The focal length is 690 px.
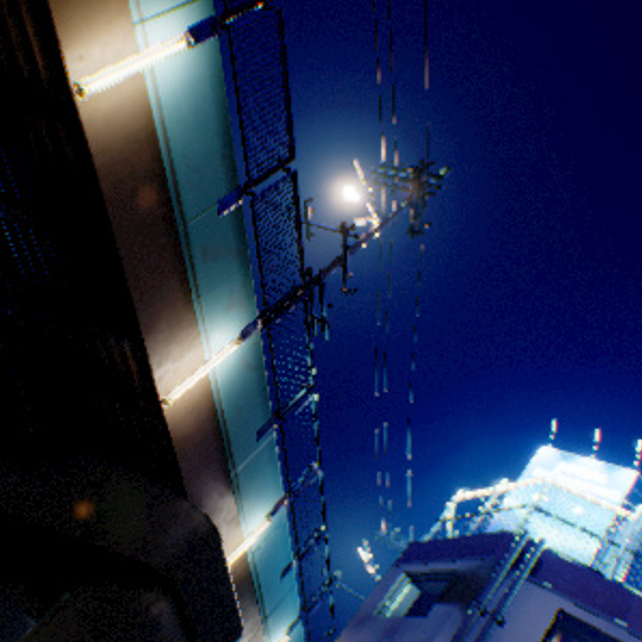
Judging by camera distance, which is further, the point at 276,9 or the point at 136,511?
the point at 136,511

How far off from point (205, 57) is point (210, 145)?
119 centimetres

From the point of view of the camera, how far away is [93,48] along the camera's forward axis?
8.12m

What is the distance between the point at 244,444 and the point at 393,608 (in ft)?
26.8

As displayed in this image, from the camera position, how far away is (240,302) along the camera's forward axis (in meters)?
12.0

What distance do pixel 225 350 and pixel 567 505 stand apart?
12.6 metres

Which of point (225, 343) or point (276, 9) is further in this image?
point (225, 343)

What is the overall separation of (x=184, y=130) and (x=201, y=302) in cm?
278

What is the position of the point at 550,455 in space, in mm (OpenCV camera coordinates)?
(6755, 4166, 21854)

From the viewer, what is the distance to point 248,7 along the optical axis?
9911 millimetres

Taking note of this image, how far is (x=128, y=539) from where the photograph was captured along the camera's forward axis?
11.8 m

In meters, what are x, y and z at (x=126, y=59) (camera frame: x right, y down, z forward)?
(-2.47, -3.23, 8.56)

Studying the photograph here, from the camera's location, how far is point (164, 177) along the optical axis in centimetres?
969

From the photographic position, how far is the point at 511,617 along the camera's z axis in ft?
52.1

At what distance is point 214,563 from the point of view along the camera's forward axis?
12.4 metres

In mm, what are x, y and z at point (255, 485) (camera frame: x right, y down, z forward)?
(-1469, 3536, 14407)

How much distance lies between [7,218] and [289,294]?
17.3 feet

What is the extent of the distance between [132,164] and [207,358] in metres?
3.84

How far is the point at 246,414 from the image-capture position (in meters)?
13.3

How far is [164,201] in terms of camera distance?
9820 mm
